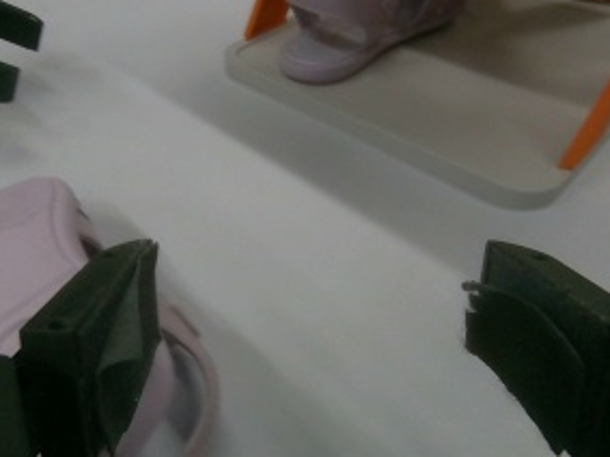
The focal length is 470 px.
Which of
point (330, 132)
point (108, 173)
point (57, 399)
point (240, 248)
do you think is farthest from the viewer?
point (330, 132)

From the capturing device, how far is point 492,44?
1.130 ft

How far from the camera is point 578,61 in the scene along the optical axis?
32.4 centimetres

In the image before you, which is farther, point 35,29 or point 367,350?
point 35,29

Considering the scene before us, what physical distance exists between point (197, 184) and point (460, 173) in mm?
139

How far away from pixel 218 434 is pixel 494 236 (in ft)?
0.50

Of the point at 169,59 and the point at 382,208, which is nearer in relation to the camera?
the point at 382,208

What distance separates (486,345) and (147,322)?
67mm

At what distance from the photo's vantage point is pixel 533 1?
0.40 metres

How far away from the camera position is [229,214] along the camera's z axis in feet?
0.78

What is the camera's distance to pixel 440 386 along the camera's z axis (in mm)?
175

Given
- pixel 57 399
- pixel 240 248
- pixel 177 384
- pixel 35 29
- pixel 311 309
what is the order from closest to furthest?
pixel 57 399, pixel 177 384, pixel 311 309, pixel 240 248, pixel 35 29

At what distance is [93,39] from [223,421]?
351mm

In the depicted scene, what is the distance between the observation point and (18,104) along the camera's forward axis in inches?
12.47

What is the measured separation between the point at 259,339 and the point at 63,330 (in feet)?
0.43

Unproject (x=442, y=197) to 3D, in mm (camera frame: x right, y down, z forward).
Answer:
(70, -16, 244)

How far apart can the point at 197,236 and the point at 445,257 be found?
0.12 m

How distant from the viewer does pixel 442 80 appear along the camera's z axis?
31.1 centimetres

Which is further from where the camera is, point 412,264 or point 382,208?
point 382,208

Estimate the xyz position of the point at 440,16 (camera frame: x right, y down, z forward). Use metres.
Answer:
(0.098, -0.154, 0.347)

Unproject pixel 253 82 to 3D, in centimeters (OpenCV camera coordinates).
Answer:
(-3.6, -10.0, 32.1)

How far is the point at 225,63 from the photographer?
0.34 metres

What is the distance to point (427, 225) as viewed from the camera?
0.758 feet
